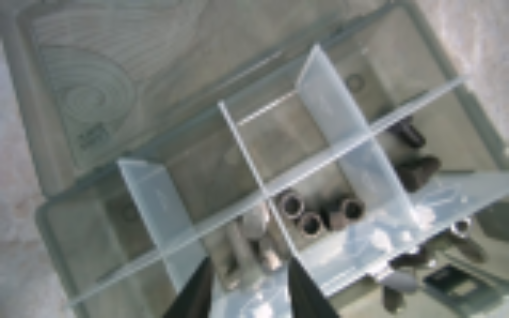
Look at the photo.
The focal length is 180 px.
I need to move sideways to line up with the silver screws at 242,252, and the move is 0.006 meters left.
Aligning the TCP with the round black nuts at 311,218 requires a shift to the right.
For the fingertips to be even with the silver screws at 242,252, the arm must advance 0.048 meters.
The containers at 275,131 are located 0.107 meters from the end effector's fingertips.
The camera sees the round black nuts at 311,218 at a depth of 0.158 meters.
